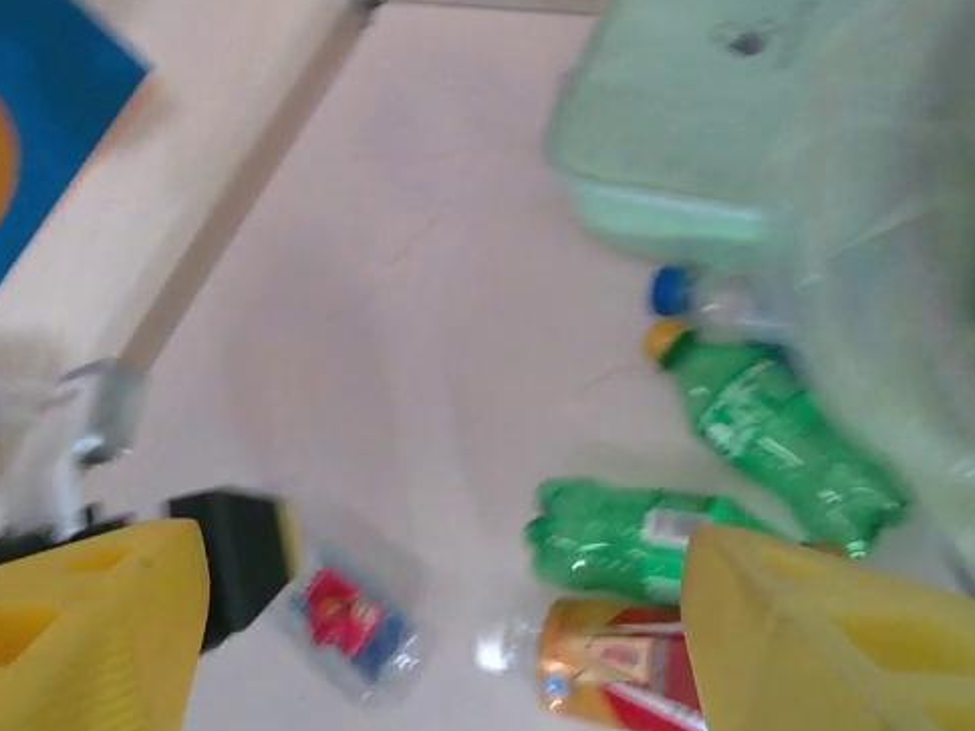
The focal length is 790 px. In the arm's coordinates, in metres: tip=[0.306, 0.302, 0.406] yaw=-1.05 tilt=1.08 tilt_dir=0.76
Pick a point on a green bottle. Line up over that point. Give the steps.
Green bottle: at (750, 407)
Spot straight below the gripper: (762, 723)
Gap right in the picture ≈ 0.027 m
Gap up in the picture ≈ 0.142 m
Picture right, in the arm's axes = (cos(yaw), sin(yaw)) = (cos(-1.05), sin(-1.05)) = (0.498, -0.867)
Picture up, in the arm's axes = (-sin(yaw), cos(yaw)) = (0.867, 0.498)
Move = gap right · picture right + gap up · picture up = 0.027 · (0.498, -0.867) + 0.142 · (0.867, 0.498) = (0.137, 0.047) m
Goal = tip + move = (0.306, 0.302) + (0.137, 0.047) = (0.443, 0.349) m
Length of the move = √(0.137² + 0.047²) = 0.145 m
Lined up before the move (within 0.02 m)? 0.145 ≥ 0.02, so no
